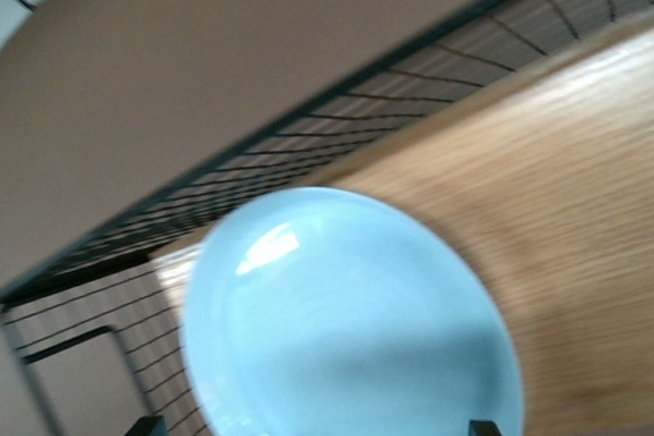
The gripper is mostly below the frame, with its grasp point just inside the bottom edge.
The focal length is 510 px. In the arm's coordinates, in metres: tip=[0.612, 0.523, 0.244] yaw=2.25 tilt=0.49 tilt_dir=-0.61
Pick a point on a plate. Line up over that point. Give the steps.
Plate: pixel (346, 344)
Where the gripper would land: (411, 339)
Offset right in the image: about -0.033 m
Offset up in the image: about -0.009 m
Image right, in the arm's axes = (cos(yaw), sin(yaw)) = (cos(2.25), sin(2.25)) = (-0.628, 0.778)
Image up, in the arm's axes = (-sin(yaw), cos(yaw)) = (-0.778, -0.628)
Move = offset right * image right + offset up * image up = -0.033 * (-0.628, 0.778) + (-0.009) * (-0.778, -0.628) = (0.028, -0.020) m
Goal = tip + move = (0.612, 0.523) + (0.028, -0.020) = (0.640, 0.503) m
Length of the move = sqrt(0.028^2 + (-0.020)^2) = 0.034 m
Already lined up (within 0.02 m)? 0.034 >= 0.02, so no
